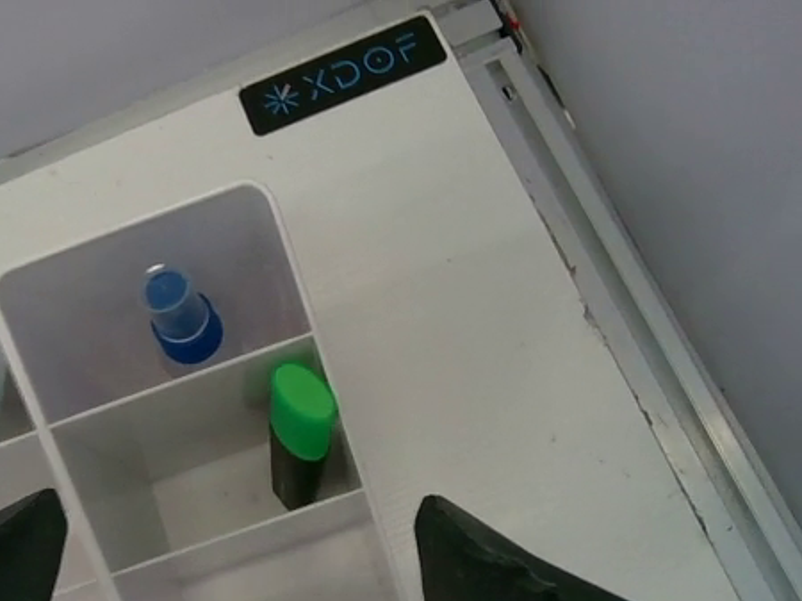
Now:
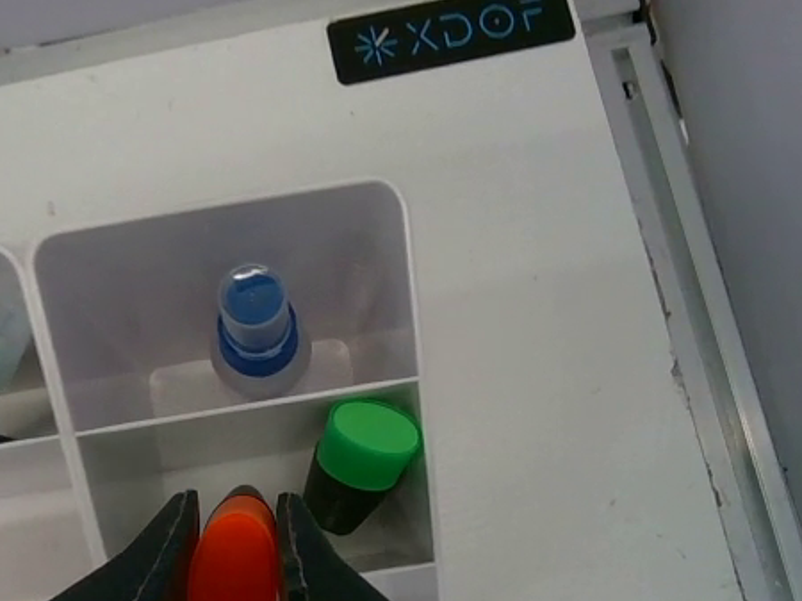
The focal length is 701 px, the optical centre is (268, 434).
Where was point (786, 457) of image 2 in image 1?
[714, 376]
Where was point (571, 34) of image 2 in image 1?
[443, 58]
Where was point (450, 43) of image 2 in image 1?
[342, 85]
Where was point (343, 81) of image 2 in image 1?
[258, 133]
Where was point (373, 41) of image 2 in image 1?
[278, 97]
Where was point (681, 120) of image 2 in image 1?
[564, 109]
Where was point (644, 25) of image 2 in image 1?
[509, 38]
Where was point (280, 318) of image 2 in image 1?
[190, 302]
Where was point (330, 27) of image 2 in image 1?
[241, 93]
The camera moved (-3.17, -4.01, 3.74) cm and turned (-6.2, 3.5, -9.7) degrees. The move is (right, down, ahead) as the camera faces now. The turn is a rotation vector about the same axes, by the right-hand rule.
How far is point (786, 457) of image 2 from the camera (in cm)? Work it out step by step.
Match in image 1: (714, 376)
Lens distortion: too large to triangulate
Estimated depth: about 31.1 cm
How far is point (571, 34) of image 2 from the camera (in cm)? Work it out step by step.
Match in image 1: (443, 58)
Lens distortion: small
Corrected for the turn = (443, 58) rotated by (6.2, -3.5, 9.7) degrees = (478, -4)
Shift in x = 478 - 571 = -93 px
Pixels from centre = 478 - 268 = 210 px
Depth = (focal length * move right - pixels from centre * move ahead) / shift = (701 * (-3.17) - 210 * 3.74) / (-93) = (-2222.17 - 785.4) / (-93) = -3007.57 / (-93) = 32.3 cm
